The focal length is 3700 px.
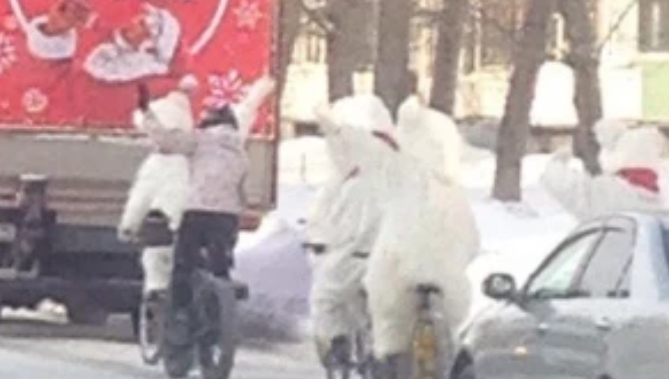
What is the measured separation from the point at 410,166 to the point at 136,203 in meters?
4.07

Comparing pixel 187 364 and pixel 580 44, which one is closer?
pixel 187 364

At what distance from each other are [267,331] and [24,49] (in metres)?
3.34

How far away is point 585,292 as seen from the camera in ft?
55.7

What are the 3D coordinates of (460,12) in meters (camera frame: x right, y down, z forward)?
(1.39, -1.95, 40.75)

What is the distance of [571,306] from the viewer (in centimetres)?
1695

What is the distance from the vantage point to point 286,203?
45624 millimetres

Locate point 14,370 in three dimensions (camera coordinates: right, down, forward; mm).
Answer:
(-2160, 1228, 24976)

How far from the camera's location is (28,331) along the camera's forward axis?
98.7 feet

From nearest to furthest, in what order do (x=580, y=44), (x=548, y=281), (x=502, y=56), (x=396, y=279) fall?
(x=548, y=281) → (x=396, y=279) → (x=580, y=44) → (x=502, y=56)

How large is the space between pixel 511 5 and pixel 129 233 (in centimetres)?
3515

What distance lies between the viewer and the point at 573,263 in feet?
57.6

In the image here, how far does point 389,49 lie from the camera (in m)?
41.2

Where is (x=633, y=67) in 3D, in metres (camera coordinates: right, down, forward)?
(6.02, -2.46, 74.54)

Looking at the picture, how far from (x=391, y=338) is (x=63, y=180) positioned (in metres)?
7.12

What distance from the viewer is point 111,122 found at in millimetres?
28154

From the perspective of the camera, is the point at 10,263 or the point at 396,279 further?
the point at 10,263

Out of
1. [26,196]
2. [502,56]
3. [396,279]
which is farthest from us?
[502,56]

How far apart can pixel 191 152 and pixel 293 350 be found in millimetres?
4654

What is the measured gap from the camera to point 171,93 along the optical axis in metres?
26.9

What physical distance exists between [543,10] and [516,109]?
270cm

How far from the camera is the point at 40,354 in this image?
2694cm

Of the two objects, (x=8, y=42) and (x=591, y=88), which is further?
(x=591, y=88)
